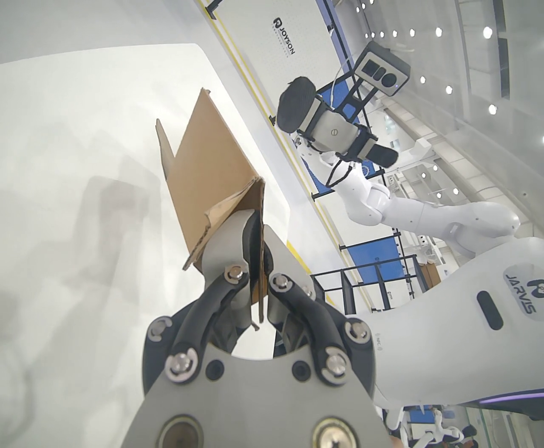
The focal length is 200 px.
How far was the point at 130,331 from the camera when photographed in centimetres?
21.2

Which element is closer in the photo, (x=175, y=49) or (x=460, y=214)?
(x=175, y=49)

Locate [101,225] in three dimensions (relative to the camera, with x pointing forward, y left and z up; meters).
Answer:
(0.216, 0.174, 0.002)

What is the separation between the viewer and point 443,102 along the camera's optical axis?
4.24 meters

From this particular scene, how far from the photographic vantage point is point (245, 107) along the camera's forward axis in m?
2.35

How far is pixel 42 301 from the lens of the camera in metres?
0.16

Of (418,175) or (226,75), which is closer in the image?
(226,75)

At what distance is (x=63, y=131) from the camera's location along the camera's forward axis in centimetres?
20.5

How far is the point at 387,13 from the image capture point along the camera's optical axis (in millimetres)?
4264

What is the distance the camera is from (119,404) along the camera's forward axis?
180mm

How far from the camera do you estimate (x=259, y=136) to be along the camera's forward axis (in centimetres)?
241.5

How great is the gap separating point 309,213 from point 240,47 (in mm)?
2392

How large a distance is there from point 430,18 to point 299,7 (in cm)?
367.6

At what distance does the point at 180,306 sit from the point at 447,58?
20.089ft

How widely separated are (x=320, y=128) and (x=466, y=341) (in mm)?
438

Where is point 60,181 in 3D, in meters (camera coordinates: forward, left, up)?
(0.194, 0.202, 0.046)

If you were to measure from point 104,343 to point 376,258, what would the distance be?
4.46m

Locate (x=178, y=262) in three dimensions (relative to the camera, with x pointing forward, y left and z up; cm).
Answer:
(29.2, 11.8, -5.1)

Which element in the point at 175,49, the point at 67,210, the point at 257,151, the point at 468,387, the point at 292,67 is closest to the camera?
the point at 67,210

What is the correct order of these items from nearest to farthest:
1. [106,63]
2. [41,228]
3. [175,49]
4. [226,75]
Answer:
[41,228]
[106,63]
[175,49]
[226,75]

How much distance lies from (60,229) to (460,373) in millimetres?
618

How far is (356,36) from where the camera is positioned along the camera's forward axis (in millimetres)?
4301

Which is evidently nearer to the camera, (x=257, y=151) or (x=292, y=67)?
(x=257, y=151)
